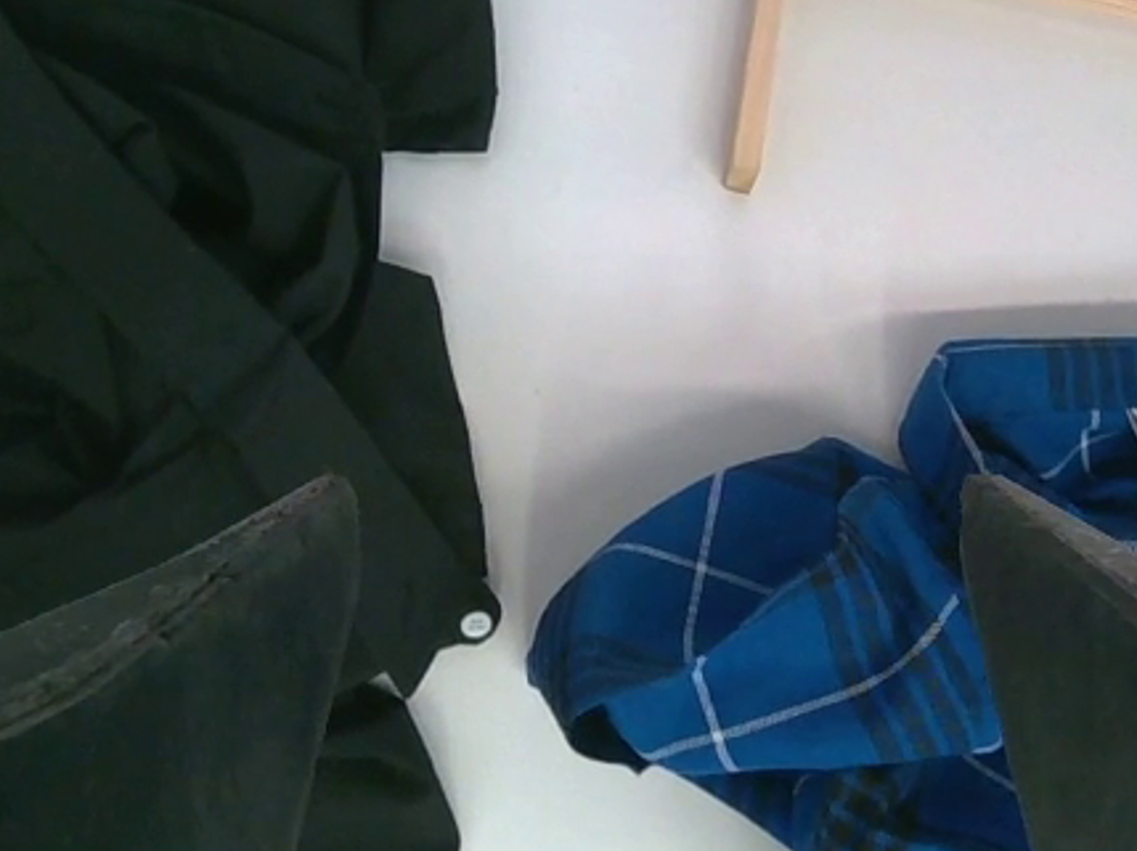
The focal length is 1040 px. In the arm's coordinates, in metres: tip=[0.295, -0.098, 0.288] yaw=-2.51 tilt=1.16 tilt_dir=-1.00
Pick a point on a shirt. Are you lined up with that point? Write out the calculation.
Shirt: at (767, 640)
Where the gripper would land if lowered vertically: (586, 600)
Error right in the picture ≈ 0.057 m
Error up in the picture ≈ -0.014 m
Picture right, in the arm's axes = (cos(yaw), sin(yaw)) = (cos(-2.51), sin(-2.51)) = (-0.807, -0.590)
Picture up, in the arm's axes = (-sin(yaw), cos(yaw)) = (0.590, -0.807)
Move = error right * picture right + error up * picture up = 0.057 * (-0.807, -0.590) + (-0.014) * (0.590, -0.807) = (-0.054, -0.022) m
Goal = tip + move = (0.295, -0.098) + (-0.054, -0.022) = (0.241, -0.120) m
Distance to move = sqrt((-0.054)^2 + (-0.022)^2) = 0.058 m
Lined up (within 0.02 m)? 0.058 >= 0.02, so no
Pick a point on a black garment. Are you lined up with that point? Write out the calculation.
Black garment: at (115, 316)
Where the gripper would land if lowered vertically: (586, 600)
Error right in the picture ≈ -0.151 m
Error up in the picture ≈ 0.085 m
Picture right, in the arm's axes = (cos(yaw), sin(yaw)) = (cos(-2.51), sin(-2.51)) = (-0.807, -0.590)
Picture up, in the arm's axes = (-sin(yaw), cos(yaw)) = (0.590, -0.807)
Move = error right * picture right + error up * picture up = -0.151 * (-0.807, -0.590) + 0.085 * (0.590, -0.807) = (0.172, 0.020) m
Goal = tip + move = (0.295, -0.098) + (0.172, 0.020) = (0.467, -0.078) m
Distance to move = sqrt(0.172^2 + 0.020^2) = 0.173 m
Lined up (within 0.02 m)? 0.173 >= 0.02, so no
